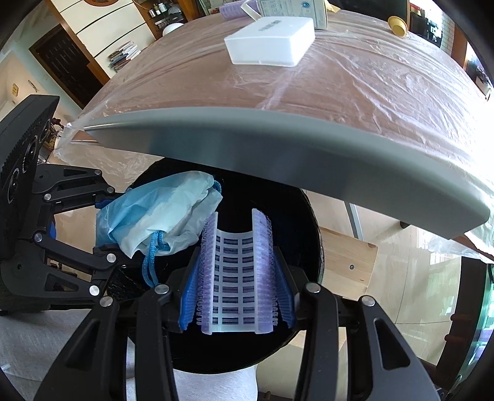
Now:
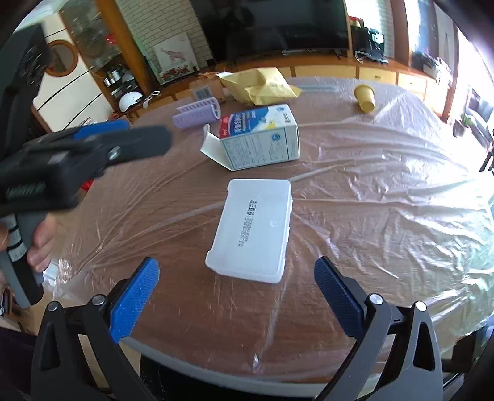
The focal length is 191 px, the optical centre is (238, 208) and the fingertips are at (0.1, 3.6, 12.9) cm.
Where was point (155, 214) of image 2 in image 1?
[184, 52]
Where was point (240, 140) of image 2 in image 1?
[275, 2]
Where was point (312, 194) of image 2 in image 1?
[335, 41]
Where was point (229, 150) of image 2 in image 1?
[265, 9]
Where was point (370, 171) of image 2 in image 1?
[391, 50]
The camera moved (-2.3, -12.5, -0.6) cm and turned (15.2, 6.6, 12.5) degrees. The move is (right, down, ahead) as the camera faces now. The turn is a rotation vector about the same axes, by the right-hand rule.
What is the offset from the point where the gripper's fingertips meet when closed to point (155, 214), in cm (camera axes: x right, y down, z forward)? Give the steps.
Match in image 1: (184, 52)
Lens distortion: too large to triangulate
Depth by eye ≈ 20.0 cm
Right of the camera ≈ -9.4 cm
Down from the camera ≈ 0.7 cm
Offset = (right, down, depth) - fingertips = (-9.4, 0.7, 20.0) - (0.1, 3.6, 12.9) = (-9.5, -2.9, 7.1) cm
Between the fingers? no
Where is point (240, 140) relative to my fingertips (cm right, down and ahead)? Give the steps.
Match in image 1: (275, 2)
Lens distortion: too large to triangulate
Depth by eye ≈ 17.2 cm
Right of the camera ≈ 0.2 cm
Down from the camera ≈ -6.4 cm
Offset = (right, down, depth) - fingertips = (0.2, -6.4, 17.2) - (0.1, 3.6, 12.9) = (0.1, -10.0, 4.3) cm
Between the fingers? no
